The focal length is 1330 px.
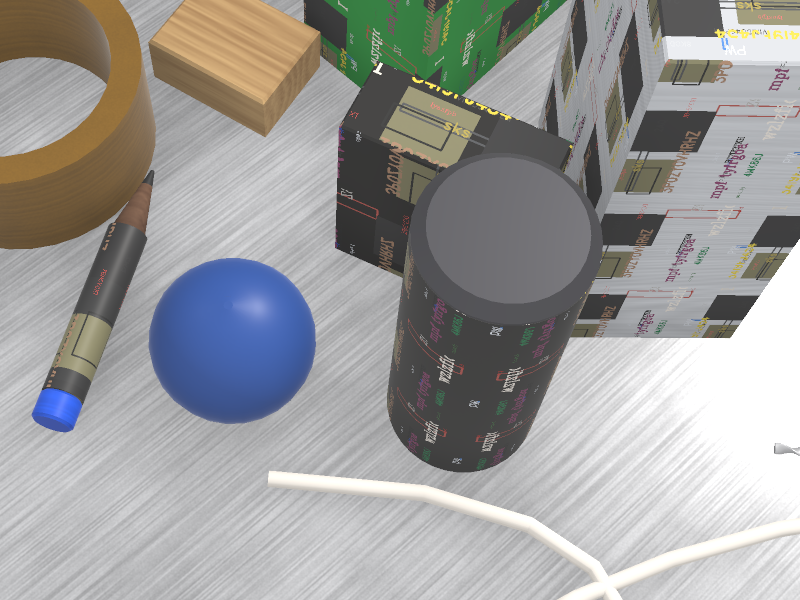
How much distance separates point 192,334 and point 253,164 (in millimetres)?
111

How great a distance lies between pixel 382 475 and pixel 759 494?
13.4cm

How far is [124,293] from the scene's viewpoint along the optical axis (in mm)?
483

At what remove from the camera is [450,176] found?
0.37 metres

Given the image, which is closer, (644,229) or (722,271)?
(644,229)

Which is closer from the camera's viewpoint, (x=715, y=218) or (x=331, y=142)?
(x=715, y=218)

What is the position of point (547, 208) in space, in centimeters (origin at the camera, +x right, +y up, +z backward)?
(4.0, 2.5, -36.4)

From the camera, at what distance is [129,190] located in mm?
504

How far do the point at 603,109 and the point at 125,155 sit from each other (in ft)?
0.59

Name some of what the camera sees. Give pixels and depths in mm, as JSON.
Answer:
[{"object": "ball", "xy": [232, 340], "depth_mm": 428}, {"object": "can", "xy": [487, 306], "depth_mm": 351}]

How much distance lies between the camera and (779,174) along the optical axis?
1.280ft

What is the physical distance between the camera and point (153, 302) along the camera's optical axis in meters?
0.49

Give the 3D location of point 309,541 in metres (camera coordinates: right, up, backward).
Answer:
(-0.031, -0.083, -0.457)

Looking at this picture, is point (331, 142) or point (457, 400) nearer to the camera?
point (457, 400)

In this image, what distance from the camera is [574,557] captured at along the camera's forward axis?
17.89 inches

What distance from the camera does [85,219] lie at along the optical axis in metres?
0.49

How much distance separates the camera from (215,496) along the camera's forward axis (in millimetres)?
462

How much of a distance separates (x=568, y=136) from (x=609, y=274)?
0.06 m
